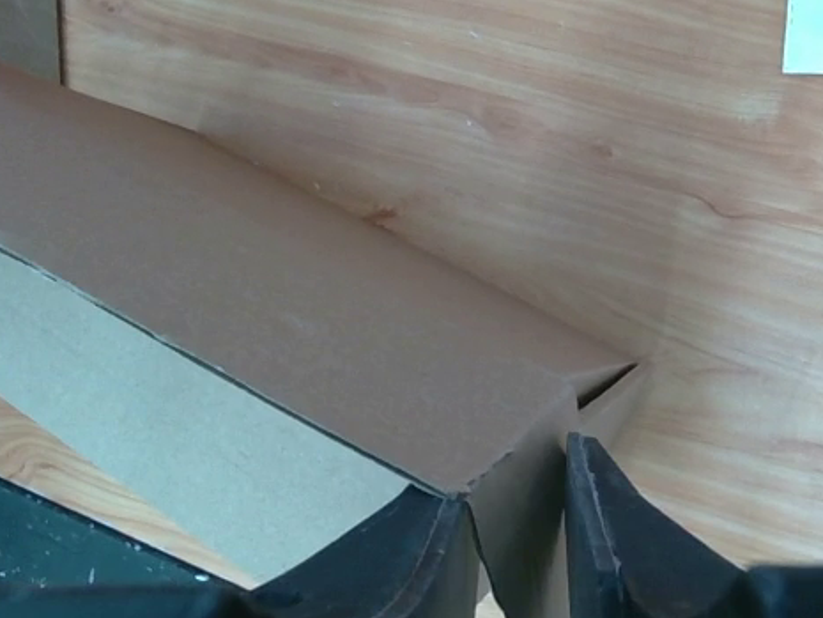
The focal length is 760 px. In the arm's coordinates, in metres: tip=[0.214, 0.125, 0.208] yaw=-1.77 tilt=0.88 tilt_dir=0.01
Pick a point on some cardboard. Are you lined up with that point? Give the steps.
Cardboard: at (266, 360)
Where the gripper would land if lowered straight down: (620, 389)
Error right in the image: about -0.049 m
Error up in the image: about 0.018 m
Image right, in the arm's axes = (cos(yaw), sin(yaw)) = (cos(-1.77), sin(-1.77)) = (-0.198, -0.980)
Image up, in the arm's axes = (-sin(yaw), cos(yaw)) = (0.980, -0.198)
Move = error right * image right + error up * image up = -0.049 * (-0.198, -0.980) + 0.018 * (0.980, -0.198) = (0.027, 0.044) m
Target = tip + move = (0.214, 0.125) + (0.027, 0.044) = (0.241, 0.169) m
Length of the move = sqrt(0.027^2 + 0.044^2) = 0.052 m
Lined up (within 0.02 m)? 0.052 >= 0.02, so no
